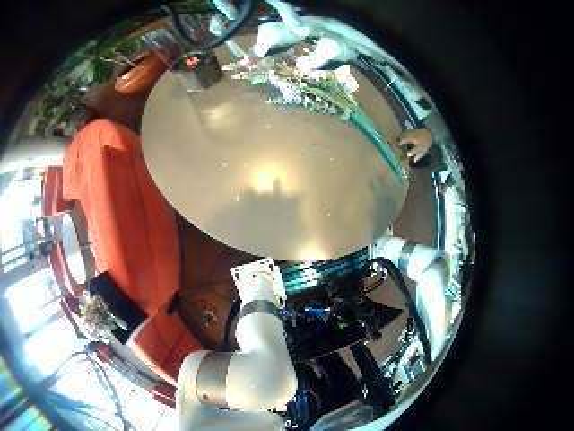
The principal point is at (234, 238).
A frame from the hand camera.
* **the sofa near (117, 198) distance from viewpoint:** 0.55 m.
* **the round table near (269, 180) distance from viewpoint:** 0.27 m.
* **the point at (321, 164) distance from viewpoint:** 0.24 m.
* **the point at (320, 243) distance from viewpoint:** 0.28 m.
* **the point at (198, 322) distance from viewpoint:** 1.32 m.
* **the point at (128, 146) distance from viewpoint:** 0.59 m.
